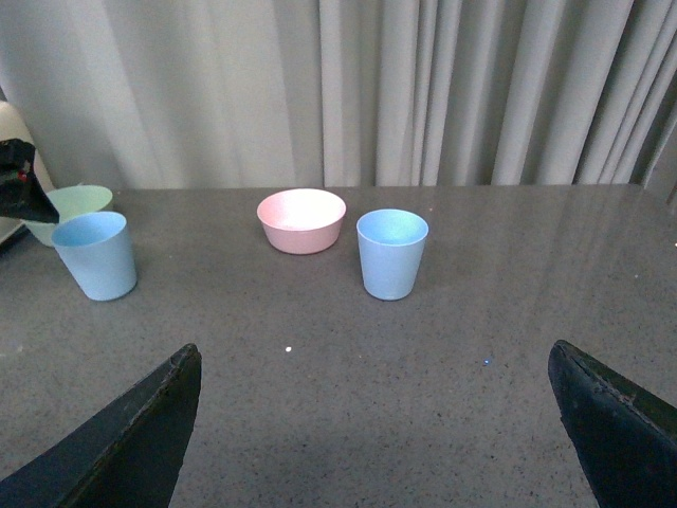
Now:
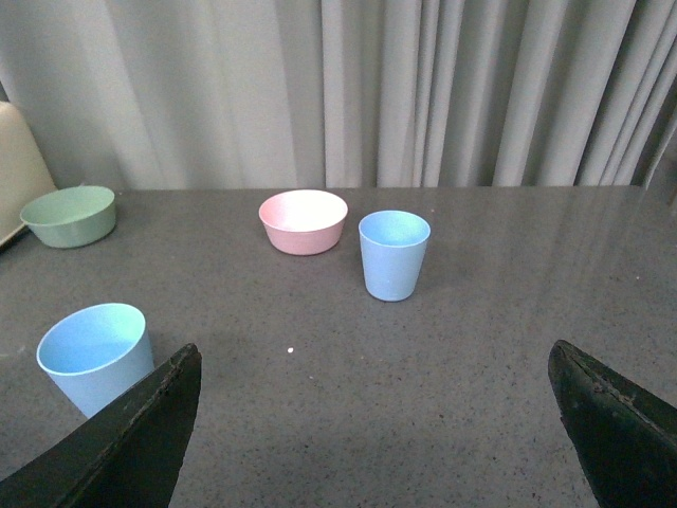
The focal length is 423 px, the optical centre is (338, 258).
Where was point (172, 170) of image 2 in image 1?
[171, 170]
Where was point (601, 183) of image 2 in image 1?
[600, 181]
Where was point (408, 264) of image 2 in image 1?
[406, 262]
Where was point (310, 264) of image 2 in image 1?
[308, 263]
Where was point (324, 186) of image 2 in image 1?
[322, 185]
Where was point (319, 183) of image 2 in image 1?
[318, 182]
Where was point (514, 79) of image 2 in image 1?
[513, 78]
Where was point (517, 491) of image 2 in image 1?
[515, 489]
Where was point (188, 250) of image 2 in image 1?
[187, 249]
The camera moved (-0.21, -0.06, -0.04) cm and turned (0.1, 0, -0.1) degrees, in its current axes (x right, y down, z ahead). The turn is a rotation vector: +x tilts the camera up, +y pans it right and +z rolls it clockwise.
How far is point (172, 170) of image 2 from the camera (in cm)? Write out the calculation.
Match in image 1: (171, 170)
Lens distortion: small
With the camera's turn undone = (171, 170) rotated by (-0.1, 0, 0.1) degrees = (171, 170)
Disparity in x = 171 - 172 = -1 px, too small to triangulate
Depth ≈ 72.1 cm
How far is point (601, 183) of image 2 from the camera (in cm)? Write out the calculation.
Match in image 1: (600, 181)
Lens distortion: small
With the camera's turn undone = (600, 181) rotated by (-0.1, 0, 0.1) degrees = (600, 182)
Disparity in x = 600 - 601 = -1 px, too small to triangulate
Depth ≈ 73.6 cm
